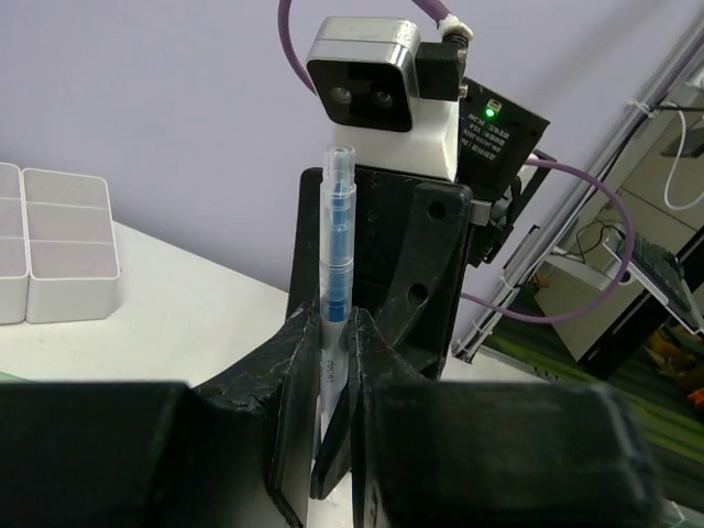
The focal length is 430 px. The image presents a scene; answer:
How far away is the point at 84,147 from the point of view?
0.746 meters

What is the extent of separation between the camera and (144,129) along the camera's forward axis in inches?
28.60

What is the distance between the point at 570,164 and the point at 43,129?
89.8cm

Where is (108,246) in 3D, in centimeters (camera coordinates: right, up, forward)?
(-31.7, 2.7, 55.8)

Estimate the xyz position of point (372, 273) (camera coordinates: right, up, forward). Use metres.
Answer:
(0.009, -0.002, 0.201)

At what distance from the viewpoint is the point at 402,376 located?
85 millimetres

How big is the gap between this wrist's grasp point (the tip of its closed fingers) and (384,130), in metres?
0.091

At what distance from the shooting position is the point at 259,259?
0.832 meters

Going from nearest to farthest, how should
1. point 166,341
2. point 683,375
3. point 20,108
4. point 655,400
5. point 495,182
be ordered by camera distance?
point 495,182 → point 166,341 → point 20,108 → point 655,400 → point 683,375

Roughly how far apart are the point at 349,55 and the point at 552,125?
25.12 inches

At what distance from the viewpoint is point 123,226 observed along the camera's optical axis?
2.514 ft

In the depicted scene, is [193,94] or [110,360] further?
[193,94]

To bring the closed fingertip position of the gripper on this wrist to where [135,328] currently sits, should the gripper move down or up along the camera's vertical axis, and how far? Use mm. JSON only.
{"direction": "down", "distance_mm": 65}

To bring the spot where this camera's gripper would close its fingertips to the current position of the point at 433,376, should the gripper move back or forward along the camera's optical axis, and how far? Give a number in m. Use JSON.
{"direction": "forward", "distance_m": 0.049}

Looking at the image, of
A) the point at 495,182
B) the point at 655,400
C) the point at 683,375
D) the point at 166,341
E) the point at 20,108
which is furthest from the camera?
the point at 683,375

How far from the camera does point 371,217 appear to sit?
0.193 m

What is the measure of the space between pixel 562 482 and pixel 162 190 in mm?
842

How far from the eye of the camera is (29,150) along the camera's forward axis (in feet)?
2.472

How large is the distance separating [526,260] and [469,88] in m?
0.628

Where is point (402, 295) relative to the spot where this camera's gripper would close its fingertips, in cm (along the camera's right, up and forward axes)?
(2.6, 0.6, 2.1)

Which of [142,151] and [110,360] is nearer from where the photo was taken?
[110,360]

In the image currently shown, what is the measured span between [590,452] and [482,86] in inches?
9.10

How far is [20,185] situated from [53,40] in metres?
0.300

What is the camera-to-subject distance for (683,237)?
107.79 inches

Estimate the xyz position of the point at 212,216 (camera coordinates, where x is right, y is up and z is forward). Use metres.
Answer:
(-0.257, 0.096, 0.796)

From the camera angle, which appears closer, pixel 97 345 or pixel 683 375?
pixel 97 345

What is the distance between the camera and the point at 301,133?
72.0 centimetres
